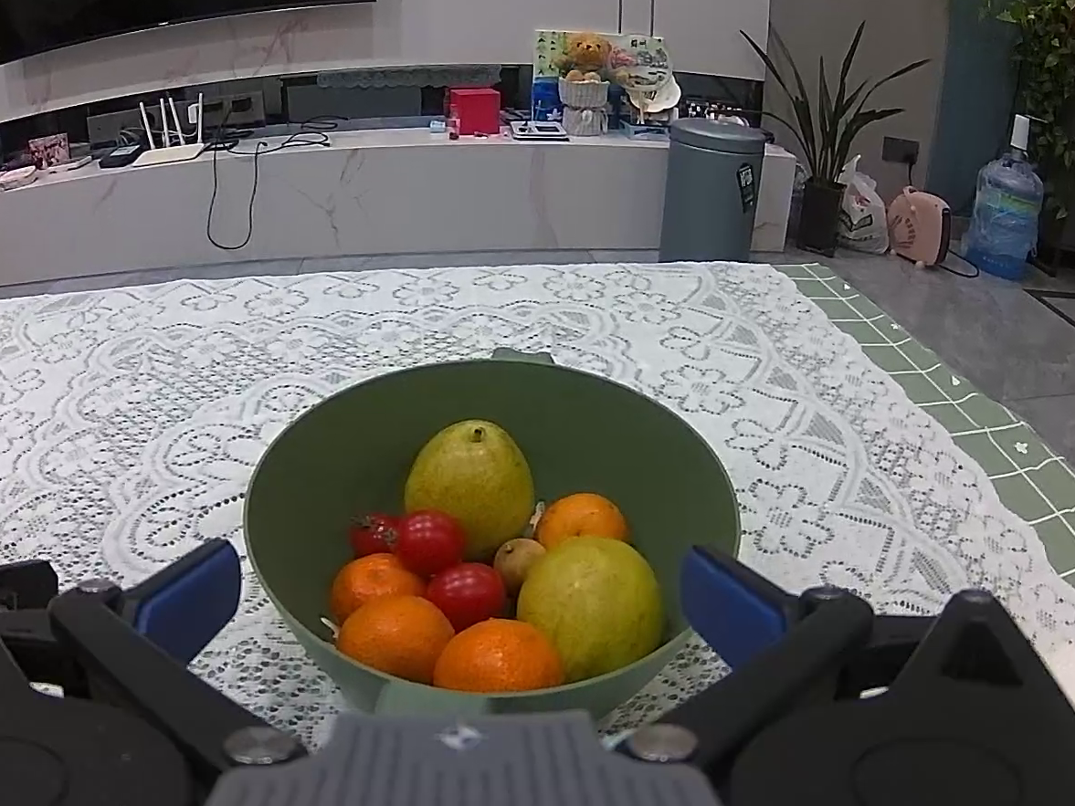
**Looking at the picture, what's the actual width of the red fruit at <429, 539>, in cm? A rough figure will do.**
Something like 3 centimetres.

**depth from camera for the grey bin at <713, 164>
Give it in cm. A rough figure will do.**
Estimated at 153 centimetres.

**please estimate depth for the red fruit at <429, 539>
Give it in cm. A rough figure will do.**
The red fruit at <429, 539> sits about 28 centimetres away.

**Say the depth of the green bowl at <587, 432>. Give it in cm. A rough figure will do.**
Looks like 34 centimetres.

